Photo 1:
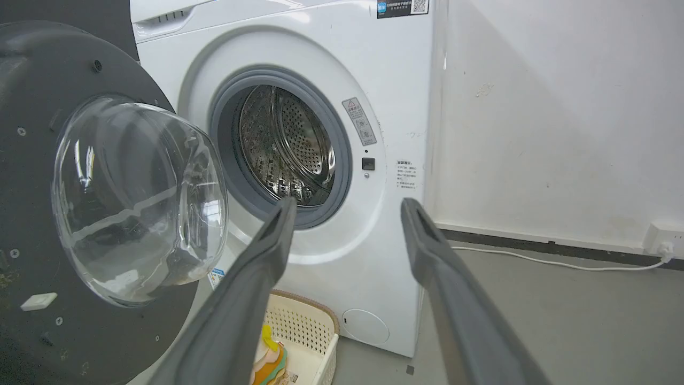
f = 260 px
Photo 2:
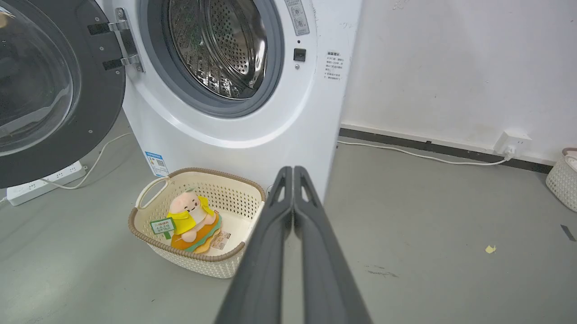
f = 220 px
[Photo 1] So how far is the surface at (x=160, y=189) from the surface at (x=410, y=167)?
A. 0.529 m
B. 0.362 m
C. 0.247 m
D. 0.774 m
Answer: B
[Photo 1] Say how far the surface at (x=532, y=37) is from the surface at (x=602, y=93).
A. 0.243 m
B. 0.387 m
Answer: A
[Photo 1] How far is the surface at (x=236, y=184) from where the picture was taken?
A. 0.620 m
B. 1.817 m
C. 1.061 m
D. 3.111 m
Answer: A
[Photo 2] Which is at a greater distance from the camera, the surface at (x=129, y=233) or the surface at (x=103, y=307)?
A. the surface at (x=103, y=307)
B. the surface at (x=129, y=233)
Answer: B
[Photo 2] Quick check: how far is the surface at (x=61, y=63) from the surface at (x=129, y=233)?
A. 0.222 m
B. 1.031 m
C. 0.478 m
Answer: C
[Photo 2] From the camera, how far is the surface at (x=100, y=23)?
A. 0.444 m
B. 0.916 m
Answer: A
